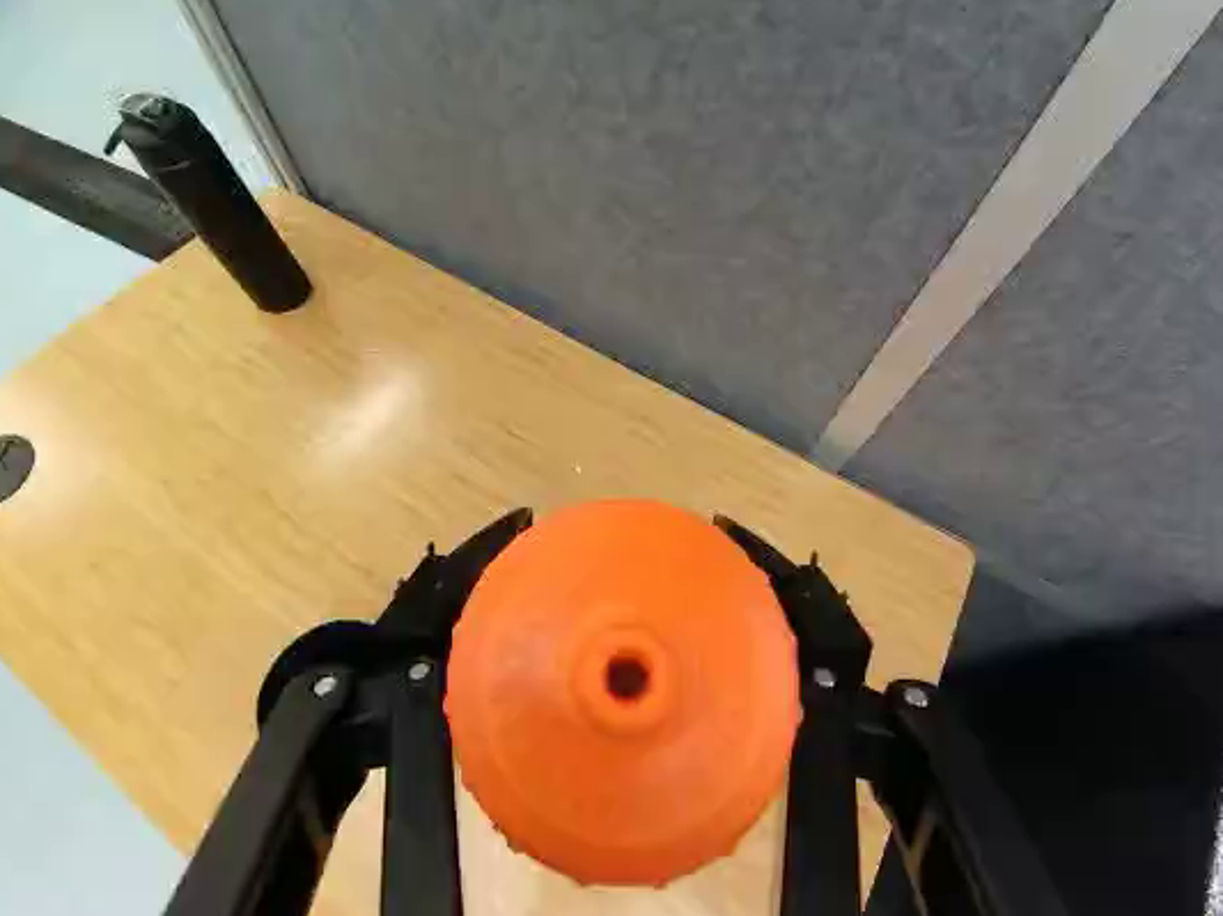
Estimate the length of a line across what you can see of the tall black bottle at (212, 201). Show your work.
Real size ≈ 7.2 cm
Edges: (191, 223), (240, 175)
Apparent size = √((240 − 191)² + (223 − 175)²) = 69 px
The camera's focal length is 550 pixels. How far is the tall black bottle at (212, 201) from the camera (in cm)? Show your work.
Distance = focal length × real size / apparent size = 550 × 7.2 / 69 = 57.4 cm
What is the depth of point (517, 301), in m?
0.747
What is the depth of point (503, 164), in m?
0.564
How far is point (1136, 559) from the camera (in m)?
0.506
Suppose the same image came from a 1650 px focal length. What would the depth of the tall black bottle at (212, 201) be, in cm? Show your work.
Distance = focal length × real size / apparent size = 1650 × 7.2 / 69 = 172.2 cm
